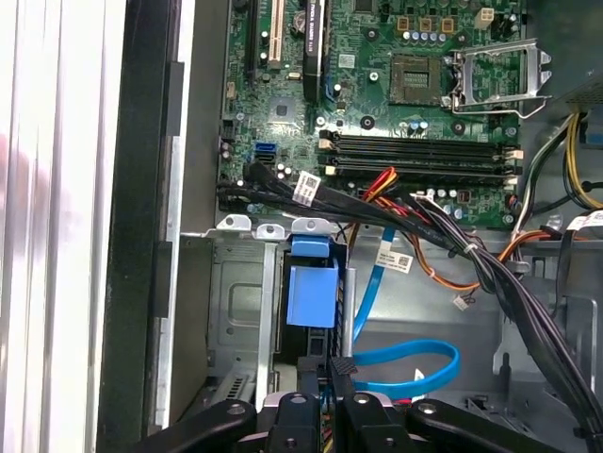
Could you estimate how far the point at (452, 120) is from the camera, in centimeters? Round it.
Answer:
31 cm.
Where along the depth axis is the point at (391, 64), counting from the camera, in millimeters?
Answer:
Roughly 307 mm from the viewpoint.
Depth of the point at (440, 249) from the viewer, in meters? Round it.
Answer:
0.31 m, roughly.
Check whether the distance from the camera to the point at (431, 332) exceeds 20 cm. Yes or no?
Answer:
Yes.
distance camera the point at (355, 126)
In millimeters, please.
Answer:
Its depth is about 308 mm.
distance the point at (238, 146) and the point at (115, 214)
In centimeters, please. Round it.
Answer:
Best guess: 17 cm.
